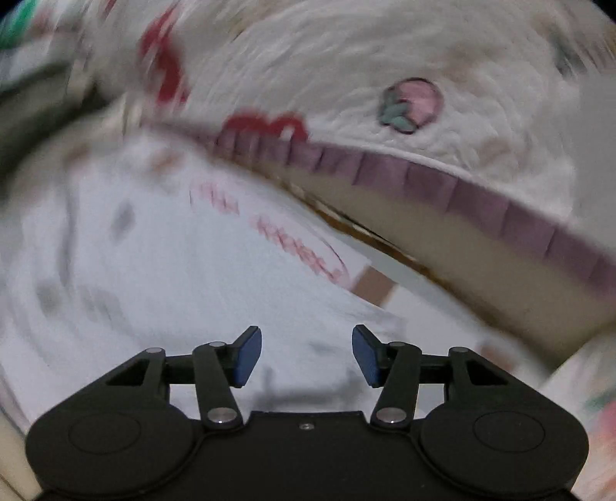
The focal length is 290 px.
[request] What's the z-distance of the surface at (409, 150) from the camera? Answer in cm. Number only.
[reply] 28.2
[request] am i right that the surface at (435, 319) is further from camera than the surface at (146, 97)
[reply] no
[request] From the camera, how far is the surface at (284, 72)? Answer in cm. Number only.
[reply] 31.1
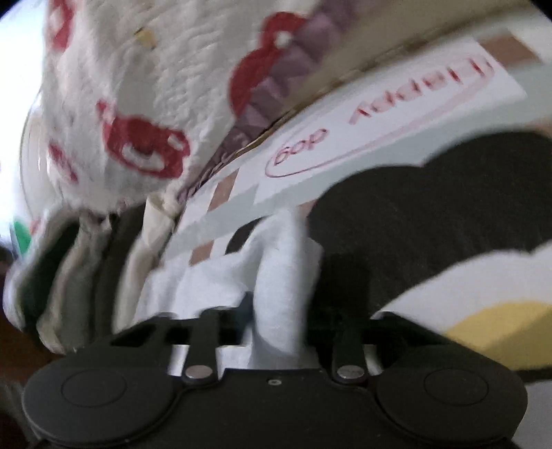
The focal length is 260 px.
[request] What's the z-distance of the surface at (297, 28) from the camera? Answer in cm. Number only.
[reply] 22.0
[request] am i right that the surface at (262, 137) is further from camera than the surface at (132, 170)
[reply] no
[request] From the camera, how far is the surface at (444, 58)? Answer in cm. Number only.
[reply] 15.7
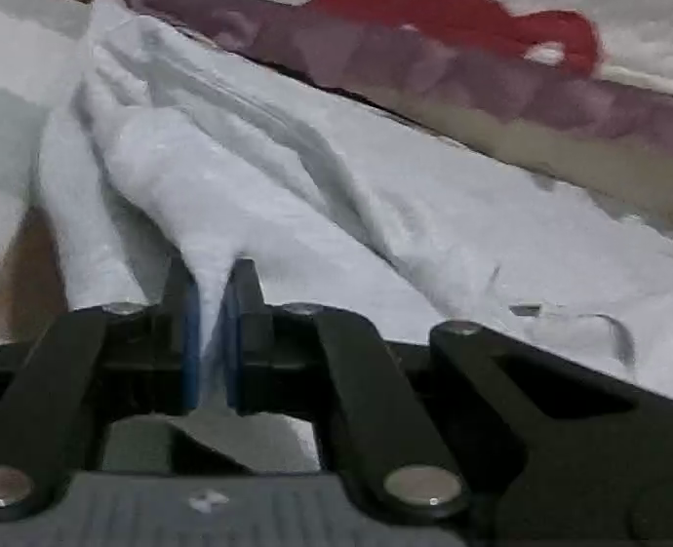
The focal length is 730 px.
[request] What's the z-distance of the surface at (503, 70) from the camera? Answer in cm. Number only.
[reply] 44.9
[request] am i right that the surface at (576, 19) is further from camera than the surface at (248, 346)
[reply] yes
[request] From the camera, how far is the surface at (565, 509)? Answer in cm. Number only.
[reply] 6.6
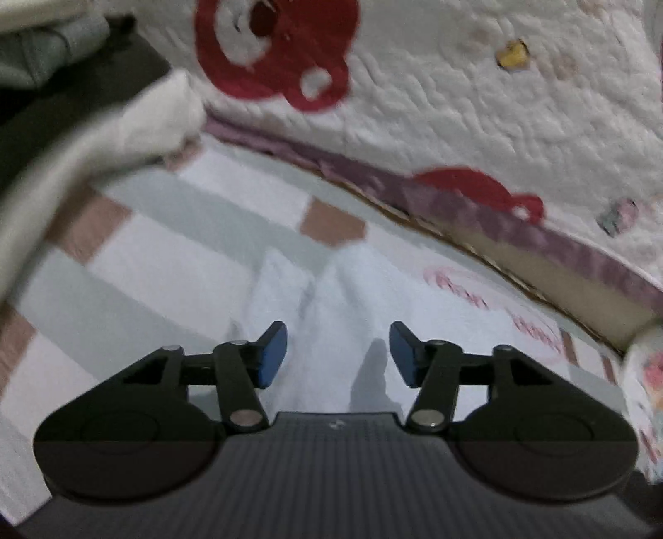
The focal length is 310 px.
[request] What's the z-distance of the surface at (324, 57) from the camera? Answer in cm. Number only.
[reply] 29.2
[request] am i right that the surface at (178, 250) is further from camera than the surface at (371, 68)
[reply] no
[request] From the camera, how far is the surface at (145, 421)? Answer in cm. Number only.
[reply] 5.2
